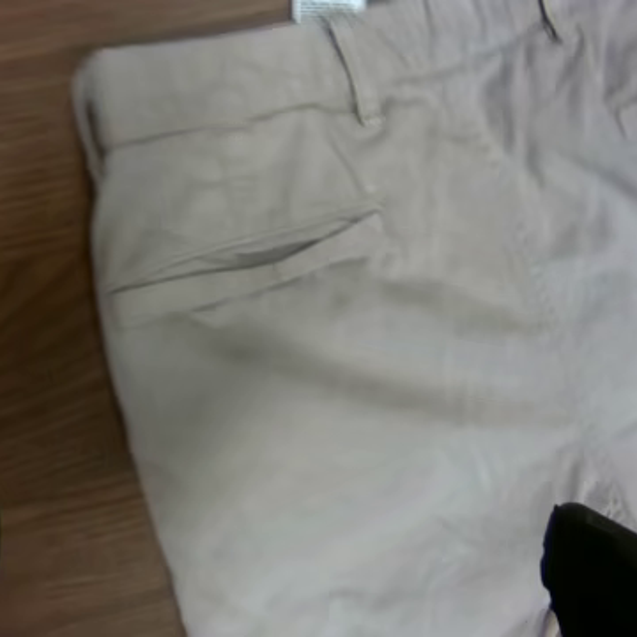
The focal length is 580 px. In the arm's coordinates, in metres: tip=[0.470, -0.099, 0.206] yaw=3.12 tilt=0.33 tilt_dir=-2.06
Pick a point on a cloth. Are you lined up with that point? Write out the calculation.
Cloth: at (468, 218)
Going straight down, the gripper lands at: (211, 320)
Gap right in the image ≈ 0.137 m
Gap up in the image ≈ 0.055 m
Image right, in the arm's axes = (cos(yaw), sin(yaw)) = (cos(3.12), sin(3.12)) = (-1.000, 0.022)
Image up, in the arm's axes = (-sin(yaw), cos(yaw)) = (-0.022, -1.000)
Move = gap right × image right + gap up × image up = 0.137 × (-1.000, 0.022) + 0.055 × (-0.022, -1.000) = (-0.138, -0.052) m
Target = tip + move = (0.470, -0.099) + (-0.138, -0.052) = (0.332, -0.151) m
Length of the move = √((-0.138)² + (-0.052)²) = 0.147 m
Lined up (within 0.02 m)? 0.147 ≥ 0.02, so no
